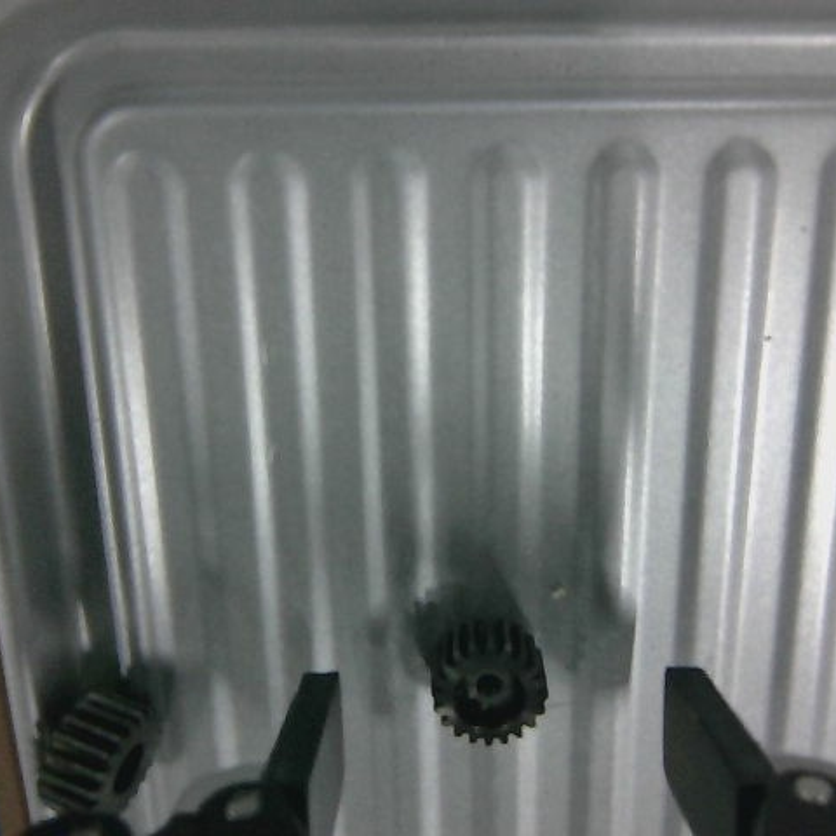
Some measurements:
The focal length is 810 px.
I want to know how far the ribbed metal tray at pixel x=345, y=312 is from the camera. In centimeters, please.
The camera is 14.4 cm from the ribbed metal tray at pixel x=345, y=312.
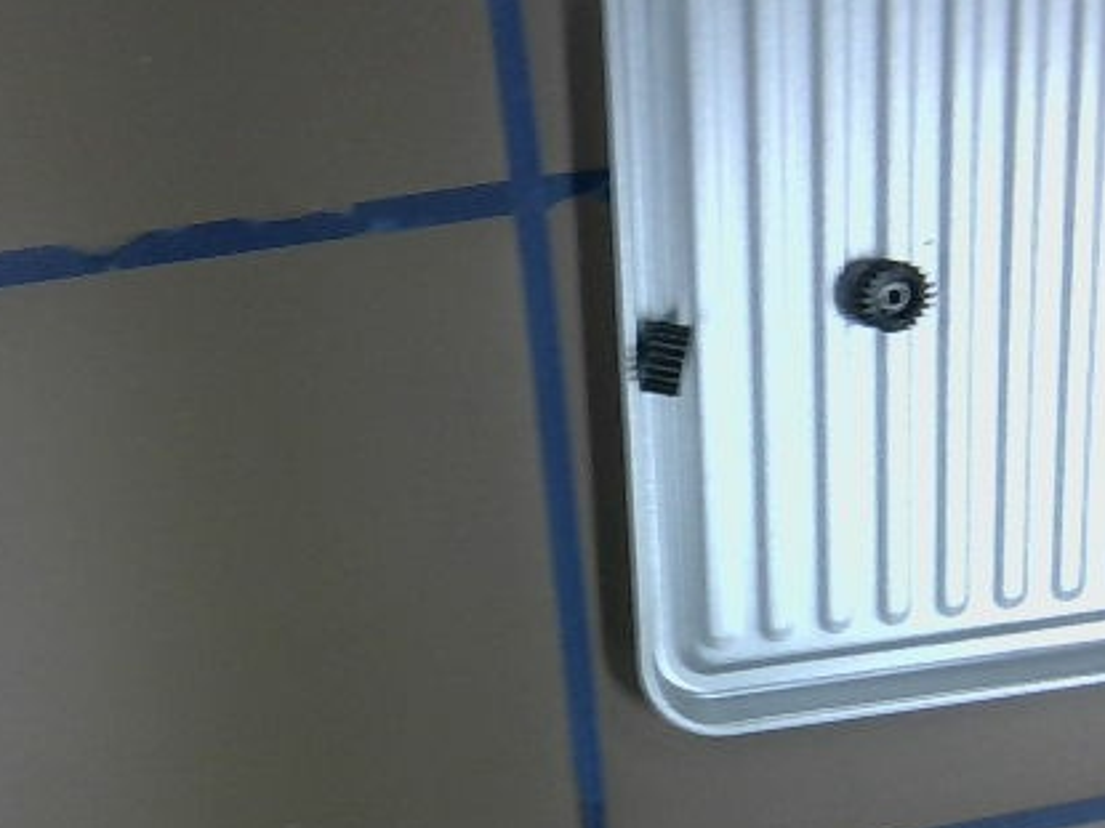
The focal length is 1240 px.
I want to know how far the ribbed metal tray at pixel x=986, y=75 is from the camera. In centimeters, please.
The camera is 37.0 cm from the ribbed metal tray at pixel x=986, y=75.
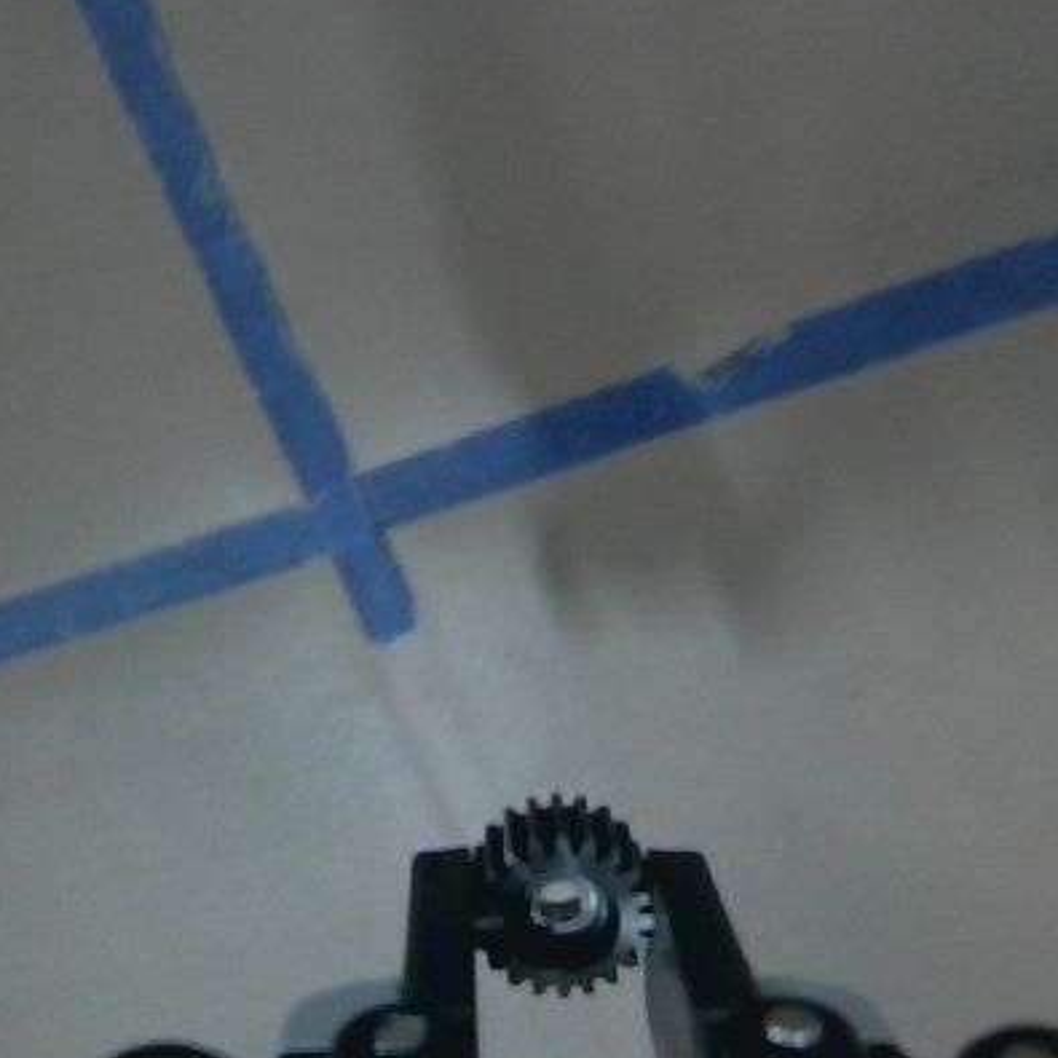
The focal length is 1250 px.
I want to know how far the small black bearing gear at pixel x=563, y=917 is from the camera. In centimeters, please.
The camera is 14.5 cm from the small black bearing gear at pixel x=563, y=917.
